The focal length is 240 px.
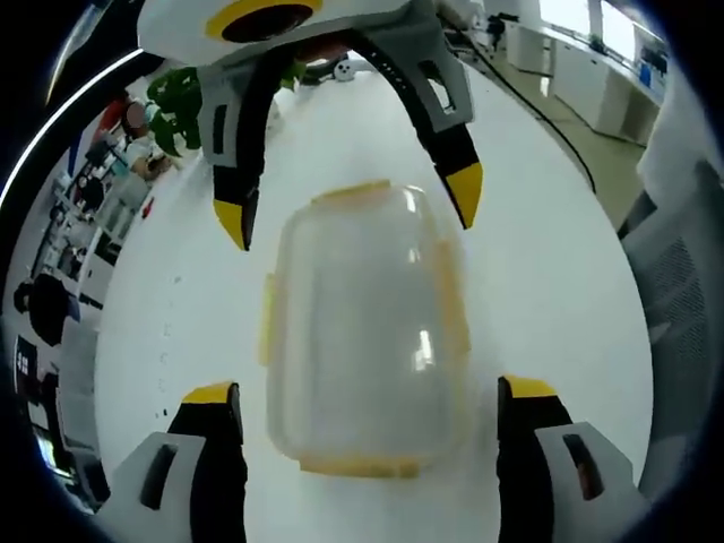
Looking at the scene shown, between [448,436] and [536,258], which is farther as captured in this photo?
[536,258]

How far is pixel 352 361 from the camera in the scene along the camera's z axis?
0.184 metres

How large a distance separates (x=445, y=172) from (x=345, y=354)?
152mm

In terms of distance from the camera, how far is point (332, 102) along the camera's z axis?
1.375 ft

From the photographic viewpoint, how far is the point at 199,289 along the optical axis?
268 mm

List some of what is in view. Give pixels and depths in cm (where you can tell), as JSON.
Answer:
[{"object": "white table", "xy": [543, 248], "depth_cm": 18.2}, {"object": "green plant", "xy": [175, 108]}, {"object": "black cable", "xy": [550, 122]}, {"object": "clear plastic food container", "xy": [362, 327]}]

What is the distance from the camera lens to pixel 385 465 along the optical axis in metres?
0.139

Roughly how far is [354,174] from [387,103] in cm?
20.8

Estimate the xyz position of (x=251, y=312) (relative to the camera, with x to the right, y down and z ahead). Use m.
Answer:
(-0.122, 0.042, 0.229)

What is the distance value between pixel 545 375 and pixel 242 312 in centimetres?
29.3

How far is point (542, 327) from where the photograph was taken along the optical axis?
0.155m

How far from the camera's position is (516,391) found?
0.075 m

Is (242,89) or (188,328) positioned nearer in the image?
(242,89)

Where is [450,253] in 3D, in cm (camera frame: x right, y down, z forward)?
(7.3, -1.6, 20.4)

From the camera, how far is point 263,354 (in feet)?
0.672

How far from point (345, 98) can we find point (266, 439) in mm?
576

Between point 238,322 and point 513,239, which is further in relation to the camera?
point 238,322

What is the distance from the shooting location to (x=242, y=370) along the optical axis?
7.94 inches
